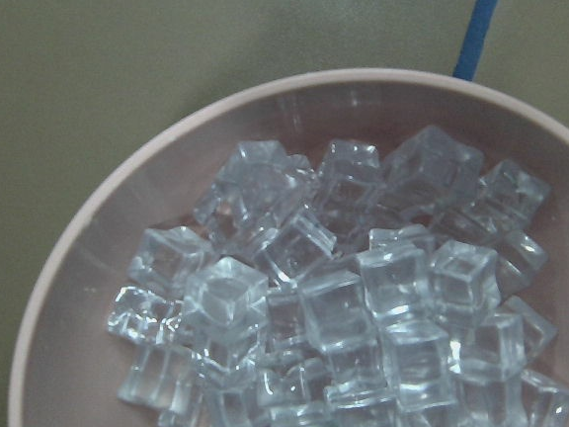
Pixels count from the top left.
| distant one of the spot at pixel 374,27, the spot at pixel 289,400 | the spot at pixel 374,27 |
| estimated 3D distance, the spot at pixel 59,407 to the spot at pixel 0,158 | 0.131 m |
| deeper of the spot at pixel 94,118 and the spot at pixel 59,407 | the spot at pixel 94,118 |
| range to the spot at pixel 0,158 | 0.218 m |
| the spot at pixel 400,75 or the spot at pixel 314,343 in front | the spot at pixel 400,75 |
